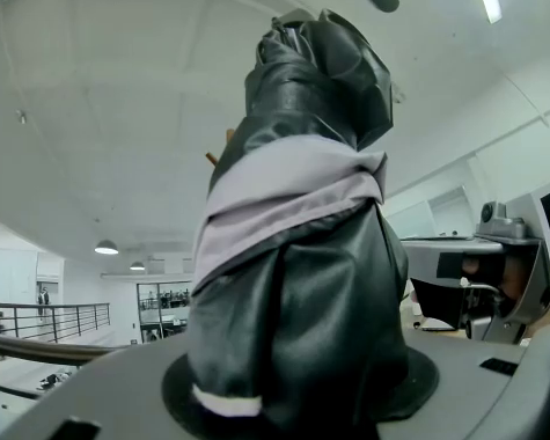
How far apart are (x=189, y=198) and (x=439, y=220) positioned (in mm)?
6193

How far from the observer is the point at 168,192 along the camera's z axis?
3.957m

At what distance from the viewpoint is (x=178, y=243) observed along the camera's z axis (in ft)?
19.652

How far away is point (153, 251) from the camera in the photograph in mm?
5623

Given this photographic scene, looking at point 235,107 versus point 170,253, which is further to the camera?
point 170,253

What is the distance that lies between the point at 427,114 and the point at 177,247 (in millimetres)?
7492

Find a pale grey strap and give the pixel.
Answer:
(286, 195)

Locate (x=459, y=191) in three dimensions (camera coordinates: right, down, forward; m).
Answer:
(4.111, -0.724, 2.678)

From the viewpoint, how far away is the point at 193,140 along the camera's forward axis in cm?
281.0

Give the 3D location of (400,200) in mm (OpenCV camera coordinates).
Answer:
(3008, -504, 3591)

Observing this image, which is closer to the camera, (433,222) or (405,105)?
(405,105)

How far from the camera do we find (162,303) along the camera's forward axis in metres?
5.692

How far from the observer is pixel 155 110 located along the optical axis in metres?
2.124

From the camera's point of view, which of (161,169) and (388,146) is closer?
(388,146)

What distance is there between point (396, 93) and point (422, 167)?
4.069ft

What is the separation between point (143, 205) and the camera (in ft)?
13.501

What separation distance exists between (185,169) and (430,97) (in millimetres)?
4455

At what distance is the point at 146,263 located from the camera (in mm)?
5605
